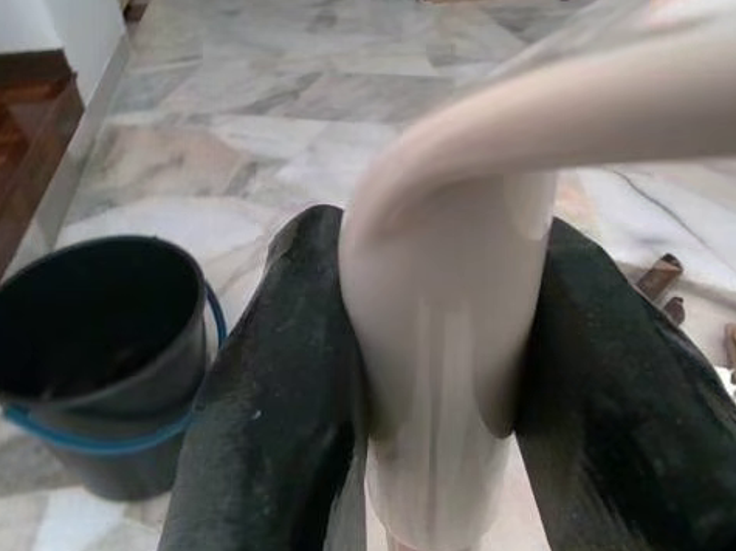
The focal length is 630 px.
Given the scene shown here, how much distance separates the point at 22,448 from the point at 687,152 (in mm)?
1084

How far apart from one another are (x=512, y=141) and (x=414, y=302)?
0.061 feet

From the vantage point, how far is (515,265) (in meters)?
0.061

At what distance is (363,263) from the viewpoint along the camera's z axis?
62mm

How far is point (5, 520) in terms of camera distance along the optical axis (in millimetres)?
867

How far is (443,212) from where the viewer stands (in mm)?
59

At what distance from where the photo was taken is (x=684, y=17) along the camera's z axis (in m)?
0.054

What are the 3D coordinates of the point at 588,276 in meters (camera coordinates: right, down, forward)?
(0.025, 0.000, 0.072)

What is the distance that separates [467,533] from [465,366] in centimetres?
5.1

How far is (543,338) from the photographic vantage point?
7.1 centimetres

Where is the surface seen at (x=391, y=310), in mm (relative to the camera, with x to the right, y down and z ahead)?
(2, 3, 64)

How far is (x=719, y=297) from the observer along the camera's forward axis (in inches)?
43.79

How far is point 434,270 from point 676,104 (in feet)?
0.085

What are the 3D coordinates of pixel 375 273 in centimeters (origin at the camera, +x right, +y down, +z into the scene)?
(0.1, 0.0, 6.2)

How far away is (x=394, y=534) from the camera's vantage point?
0.364 ft

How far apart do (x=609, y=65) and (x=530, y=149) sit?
10 mm

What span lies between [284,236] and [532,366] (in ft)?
0.119

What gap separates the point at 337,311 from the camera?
6.9 centimetres
